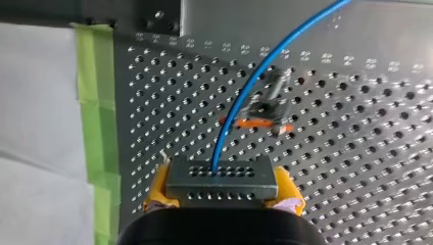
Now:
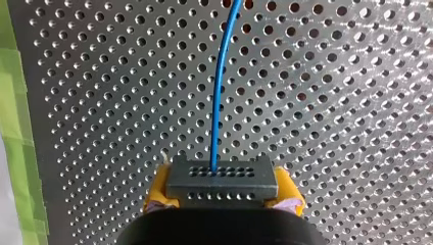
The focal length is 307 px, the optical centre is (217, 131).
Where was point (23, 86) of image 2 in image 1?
[117, 200]
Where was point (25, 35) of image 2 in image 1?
[125, 166]
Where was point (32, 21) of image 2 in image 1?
[132, 159]
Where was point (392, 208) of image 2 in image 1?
out of view
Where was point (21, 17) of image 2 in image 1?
[125, 155]
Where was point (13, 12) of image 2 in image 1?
[120, 151]
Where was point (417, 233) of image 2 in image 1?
out of view
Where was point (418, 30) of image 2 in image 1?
out of view
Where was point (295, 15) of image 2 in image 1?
[342, 185]
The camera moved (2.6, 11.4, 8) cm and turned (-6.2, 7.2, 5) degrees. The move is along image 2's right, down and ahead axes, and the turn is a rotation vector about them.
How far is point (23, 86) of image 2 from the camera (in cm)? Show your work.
Same point in image 1: (117, 200)
Lens distortion: small
With the camera's turn undone = (117, 200) rotated by (6.2, -7.2, -5) degrees = (80, 179)
Parallax in y = 179 - 86 = 93 px
Pixels from centre = 179 - 131 = 48 px
Depth = (focal length * move down - pixels from centre * move ahead) / parallax = (307 * 11.4 - 48 * 8) / 93 = (3499.8 - 384) / 93 = 3115.8 / 93 = 33.5 cm
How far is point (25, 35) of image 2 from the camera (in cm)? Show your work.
Same point in image 1: (125, 166)
Lens distortion: small
With the camera's turn undone = (125, 166) rotated by (6.2, -7.2, -5) degrees = (84, 143)
Parallax in y = 143 - 35 = 108 px
Pixels from centre = 143 - 131 = 12 px
Depth = (focal length * move down - pixels from centre * move ahead) / parallax = (307 * 11.4 - 12 * 8) / 108 = (3499.8 - 96) / 108 = 3403.8 / 108 = 31.5 cm
